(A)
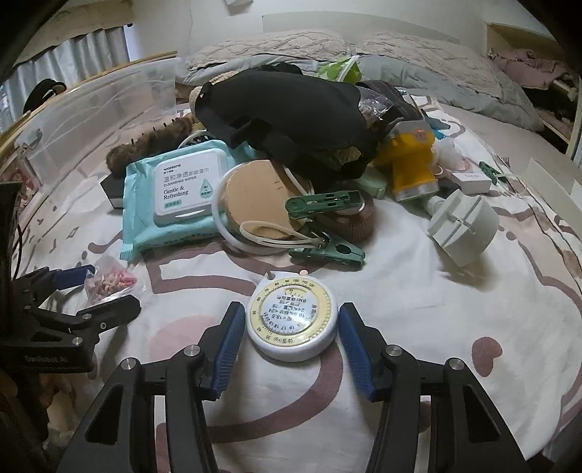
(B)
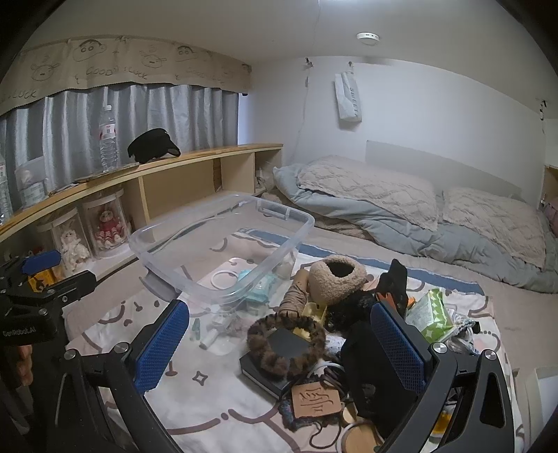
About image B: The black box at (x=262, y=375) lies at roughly 11.6 inches from the camera.
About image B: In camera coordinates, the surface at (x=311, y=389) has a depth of 11.2 inches.
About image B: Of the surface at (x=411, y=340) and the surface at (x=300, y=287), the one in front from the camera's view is the surface at (x=411, y=340).
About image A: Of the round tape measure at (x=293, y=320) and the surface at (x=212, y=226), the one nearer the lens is the round tape measure at (x=293, y=320).
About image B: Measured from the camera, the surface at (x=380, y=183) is 34.9 inches away.
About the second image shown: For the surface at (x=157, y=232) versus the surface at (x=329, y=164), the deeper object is the surface at (x=329, y=164).
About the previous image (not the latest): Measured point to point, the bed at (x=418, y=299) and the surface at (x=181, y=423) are 5.4 inches apart.
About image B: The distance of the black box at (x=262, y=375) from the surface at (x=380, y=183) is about 35.5 inches.
